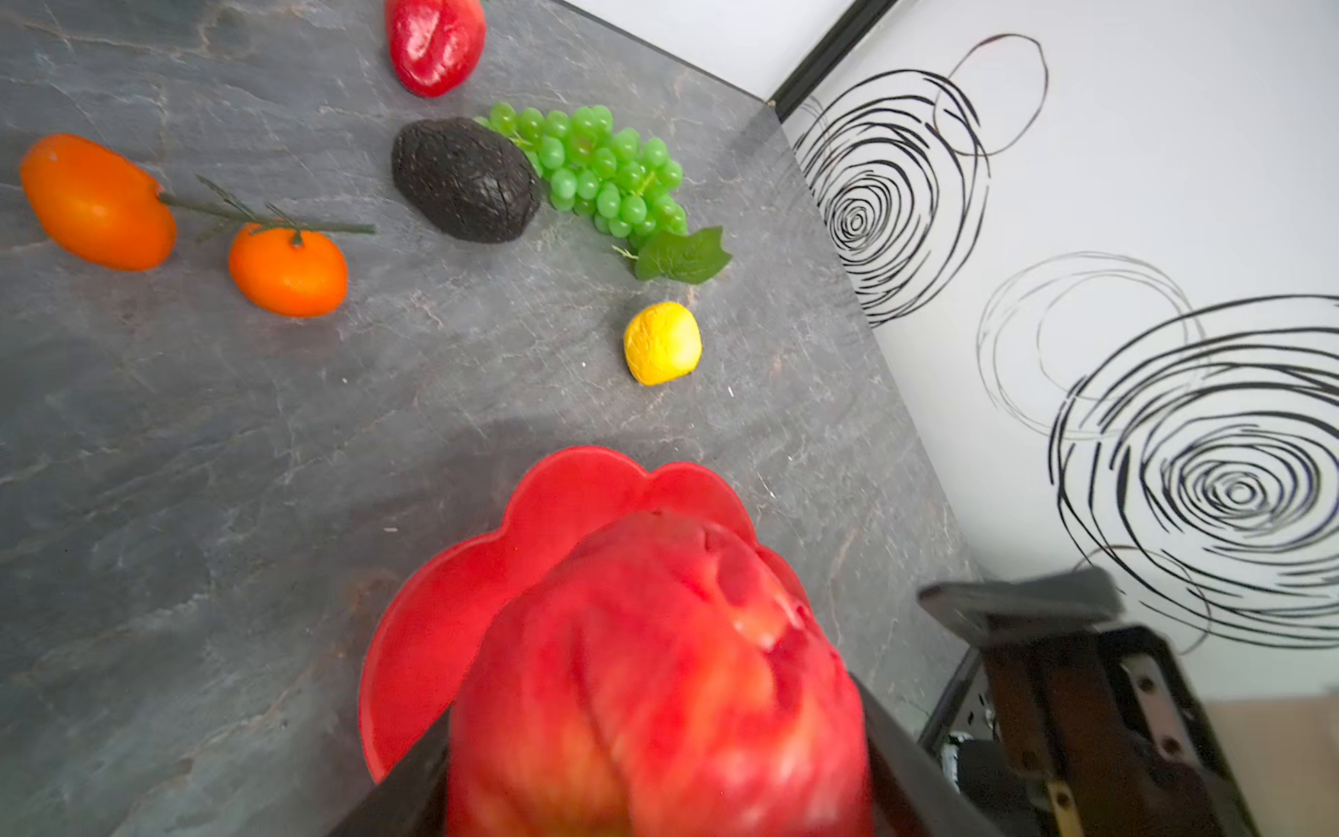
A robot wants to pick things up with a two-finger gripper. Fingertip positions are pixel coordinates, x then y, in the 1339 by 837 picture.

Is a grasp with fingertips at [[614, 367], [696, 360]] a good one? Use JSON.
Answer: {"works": true}

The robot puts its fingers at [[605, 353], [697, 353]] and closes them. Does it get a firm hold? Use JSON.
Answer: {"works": true}

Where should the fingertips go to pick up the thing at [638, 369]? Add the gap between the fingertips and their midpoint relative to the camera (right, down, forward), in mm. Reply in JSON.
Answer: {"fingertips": [[640, 301], [670, 402]], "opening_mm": 74, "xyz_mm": [-8, -50, 335]}

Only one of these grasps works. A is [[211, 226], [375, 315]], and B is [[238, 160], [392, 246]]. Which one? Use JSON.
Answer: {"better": "A", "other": "misses"}

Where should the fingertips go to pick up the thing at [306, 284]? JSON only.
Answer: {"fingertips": [[188, 259], [376, 290]]}

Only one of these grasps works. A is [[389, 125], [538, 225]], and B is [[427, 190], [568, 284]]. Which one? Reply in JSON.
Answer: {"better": "A", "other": "slips"}

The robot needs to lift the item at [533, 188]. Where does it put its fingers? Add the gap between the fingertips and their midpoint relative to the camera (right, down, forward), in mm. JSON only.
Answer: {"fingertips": [[381, 136], [537, 227]], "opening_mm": 90, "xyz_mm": [-119, -134, 278]}

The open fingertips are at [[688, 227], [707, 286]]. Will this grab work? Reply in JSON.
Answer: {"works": true}

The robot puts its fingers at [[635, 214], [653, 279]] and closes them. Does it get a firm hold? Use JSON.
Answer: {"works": false, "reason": "misses"}

